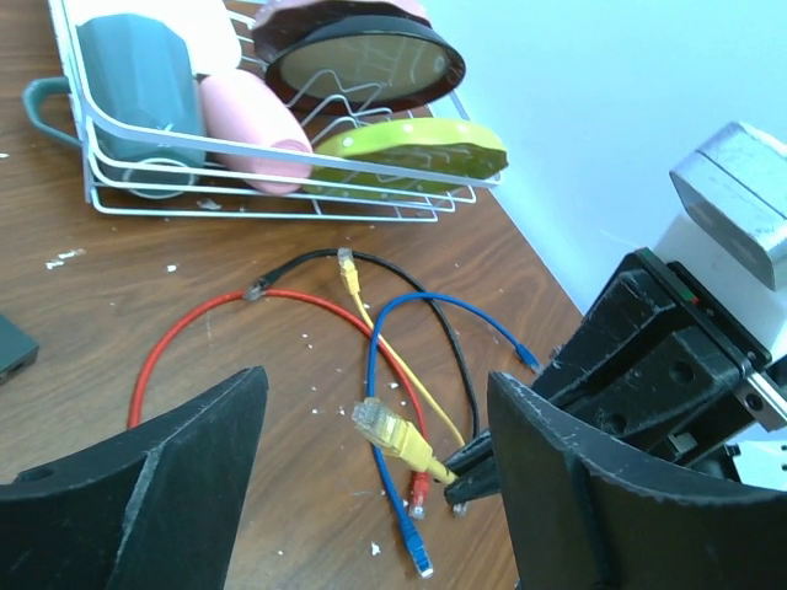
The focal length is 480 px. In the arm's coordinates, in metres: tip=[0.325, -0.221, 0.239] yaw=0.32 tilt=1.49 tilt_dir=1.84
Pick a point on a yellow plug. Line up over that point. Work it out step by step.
Yellow plug: at (395, 435)
Spot straight below the gripper: (185, 515)
Offset right in the picture ≈ 0.022 m
Offset up in the picture ≈ -0.007 m (as if seen from straight overhead; perspective puts the point's pixel above the landing spot)
Picture right, in the arm's axes = (cos(yaw), sin(yaw)) = (cos(0.32), sin(0.32)) = (0.949, 0.315)
Picture up, in the arm's axes = (-sin(yaw), cos(yaw)) = (-0.315, 0.949)
Move = offset right × picture right + offset up × picture up = 0.022 × (0.949, 0.315) + (-0.007) × (-0.315, 0.949) = (0.023, 0.000) m
New position = tip + move = (0.325, -0.221) + (0.023, 0.000) = (0.348, -0.221) m
Distance to move = √(0.023² + 0.000²) = 0.023 m
Already lined up (within 0.02 m)? 0.023 ≥ 0.02, so no
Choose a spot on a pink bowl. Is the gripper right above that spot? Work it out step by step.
Pink bowl: at (244, 111)
Spot straight below the gripper: (185, 515)
Offset right in the picture ≈ -0.048 m (as if seen from straight overhead; perspective puts the point's pixel right of the landing spot)
Offset up in the picture ≈ 0.274 m
Picture right, in the arm's axes = (cos(yaw), sin(yaw)) = (cos(0.32), sin(0.32)) = (0.949, 0.315)
Picture up, in the arm's axes = (-sin(yaw), cos(yaw)) = (-0.315, 0.949)
Move = offset right × picture right + offset up × picture up = -0.048 × (0.949, 0.315) + 0.274 × (-0.315, 0.949) = (-0.132, 0.245) m
New position = tip + move = (0.325, -0.221) + (-0.132, 0.245) = (0.193, 0.024) m
Distance to move = √((-0.132)² + 0.245²) = 0.278 m
Lined up (within 0.02 m)? 0.278 ≥ 0.02, so no
